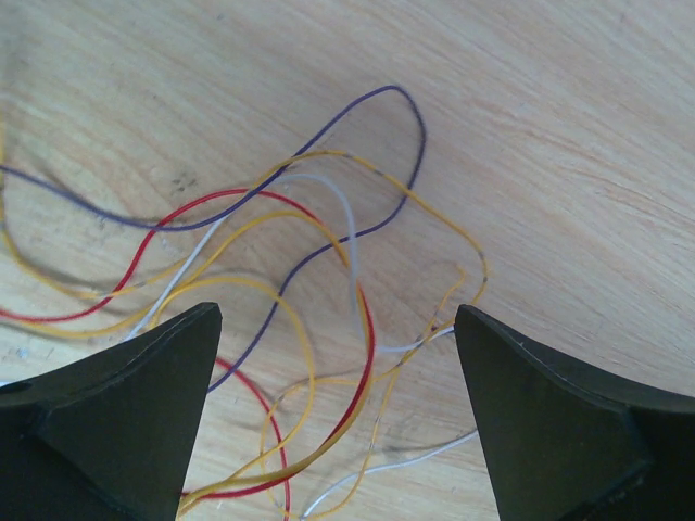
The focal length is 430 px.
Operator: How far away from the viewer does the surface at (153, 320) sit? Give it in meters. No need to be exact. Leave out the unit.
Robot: 0.18
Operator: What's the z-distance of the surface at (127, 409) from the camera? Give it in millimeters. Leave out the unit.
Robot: 86
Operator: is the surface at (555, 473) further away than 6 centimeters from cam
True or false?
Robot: True.
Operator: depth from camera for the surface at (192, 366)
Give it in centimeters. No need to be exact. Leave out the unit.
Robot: 12
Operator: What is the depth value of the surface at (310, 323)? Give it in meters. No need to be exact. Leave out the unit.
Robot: 0.20
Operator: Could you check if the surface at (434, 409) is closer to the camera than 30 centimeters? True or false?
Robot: True.
